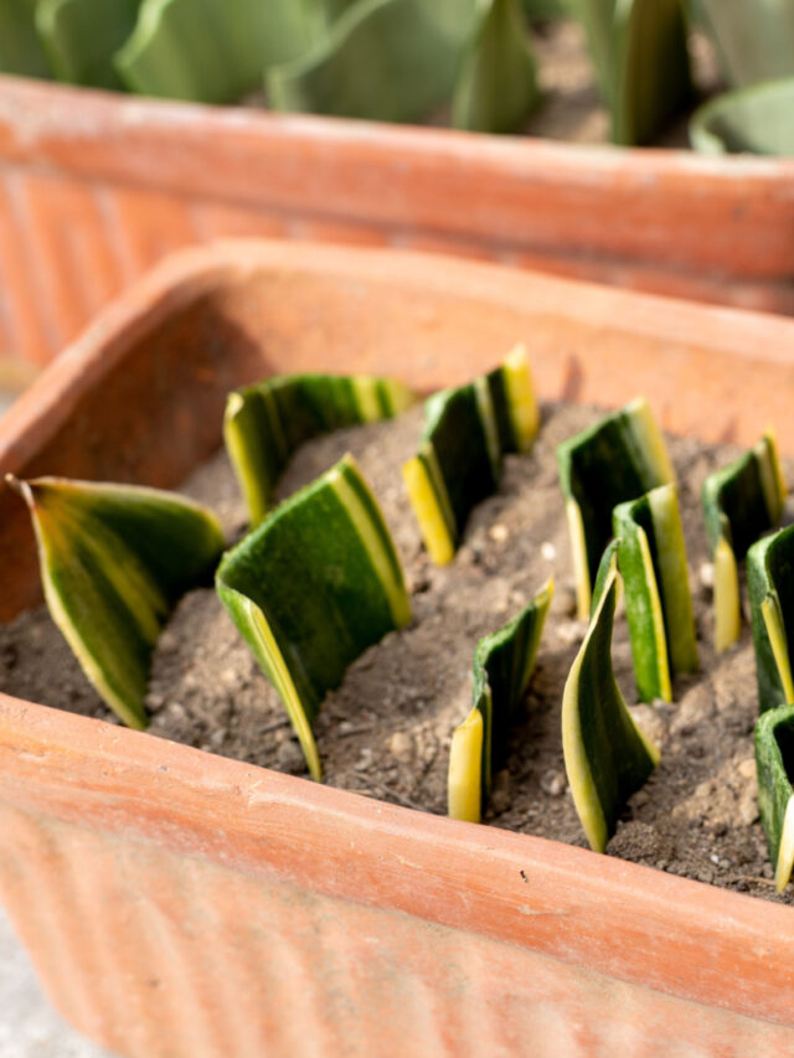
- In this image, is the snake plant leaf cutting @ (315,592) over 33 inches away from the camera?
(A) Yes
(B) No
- B
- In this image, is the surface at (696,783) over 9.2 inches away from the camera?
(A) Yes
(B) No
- A
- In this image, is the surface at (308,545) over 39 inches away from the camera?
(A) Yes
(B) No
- B
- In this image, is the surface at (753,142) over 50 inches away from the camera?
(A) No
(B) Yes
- A
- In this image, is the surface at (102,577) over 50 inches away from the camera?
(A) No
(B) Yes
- A
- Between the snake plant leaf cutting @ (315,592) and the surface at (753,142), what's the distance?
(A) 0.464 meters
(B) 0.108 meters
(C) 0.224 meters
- C
